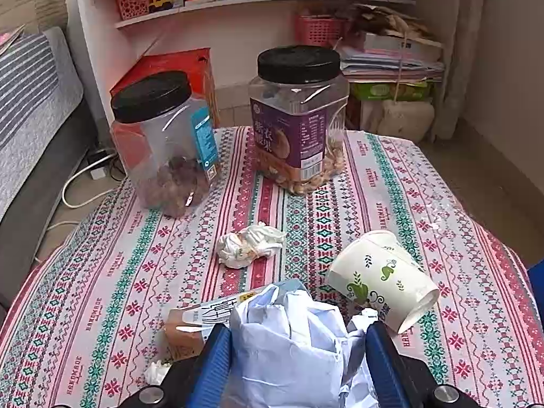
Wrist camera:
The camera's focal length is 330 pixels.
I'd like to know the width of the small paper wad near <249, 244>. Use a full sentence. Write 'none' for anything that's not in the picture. The small paper wad near <249, 244> is approximately 3.3 cm in width.
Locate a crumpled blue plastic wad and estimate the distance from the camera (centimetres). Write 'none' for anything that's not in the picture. none
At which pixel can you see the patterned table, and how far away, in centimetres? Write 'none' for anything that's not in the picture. <440, 194>, 40.0 cm
